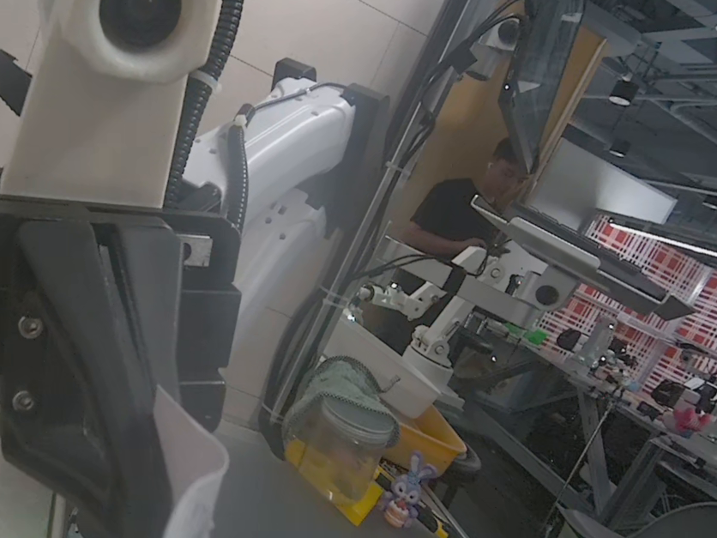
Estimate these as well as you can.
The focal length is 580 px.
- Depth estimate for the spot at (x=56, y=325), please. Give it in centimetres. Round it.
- 11cm.
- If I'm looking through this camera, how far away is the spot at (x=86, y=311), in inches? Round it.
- 4in.
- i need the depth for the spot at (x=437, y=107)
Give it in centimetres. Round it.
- 68cm.
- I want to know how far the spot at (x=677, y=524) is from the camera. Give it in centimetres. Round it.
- 144cm.
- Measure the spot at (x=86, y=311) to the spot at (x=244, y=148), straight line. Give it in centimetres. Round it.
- 28cm.
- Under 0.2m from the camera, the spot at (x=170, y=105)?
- Yes.
